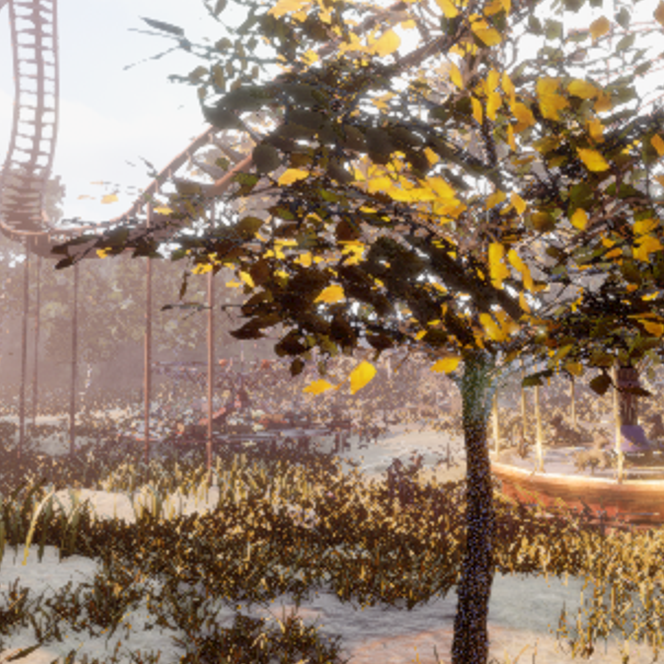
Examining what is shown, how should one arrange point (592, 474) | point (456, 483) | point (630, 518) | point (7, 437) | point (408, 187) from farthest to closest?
point (7, 437), point (456, 483), point (592, 474), point (630, 518), point (408, 187)

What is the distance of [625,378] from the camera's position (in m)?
19.3

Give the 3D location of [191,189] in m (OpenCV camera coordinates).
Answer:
(-0.91, -0.94, 4.51)

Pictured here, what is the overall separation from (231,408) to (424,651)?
3050 centimetres

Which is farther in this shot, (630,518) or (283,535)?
(630,518)

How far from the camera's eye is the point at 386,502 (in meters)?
20.9

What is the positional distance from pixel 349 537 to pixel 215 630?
22.4 feet

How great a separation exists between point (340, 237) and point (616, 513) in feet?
41.6

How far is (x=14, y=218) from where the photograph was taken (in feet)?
117

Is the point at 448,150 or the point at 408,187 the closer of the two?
the point at 448,150

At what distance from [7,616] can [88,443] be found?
29.3m

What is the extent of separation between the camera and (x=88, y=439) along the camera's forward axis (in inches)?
1401

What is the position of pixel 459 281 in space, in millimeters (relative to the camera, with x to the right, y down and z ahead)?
(531, -221, 2897)

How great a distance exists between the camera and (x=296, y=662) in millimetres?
6983

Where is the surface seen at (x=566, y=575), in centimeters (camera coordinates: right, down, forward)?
(306, 311, 935)

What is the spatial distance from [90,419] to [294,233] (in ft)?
142

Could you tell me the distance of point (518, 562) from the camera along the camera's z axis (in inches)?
394

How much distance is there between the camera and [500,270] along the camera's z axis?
320 centimetres

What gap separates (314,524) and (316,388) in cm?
1170

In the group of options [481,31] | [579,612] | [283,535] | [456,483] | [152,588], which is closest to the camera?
[481,31]

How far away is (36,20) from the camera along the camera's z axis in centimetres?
3651

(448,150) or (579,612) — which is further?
(579,612)

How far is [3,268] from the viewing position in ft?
257
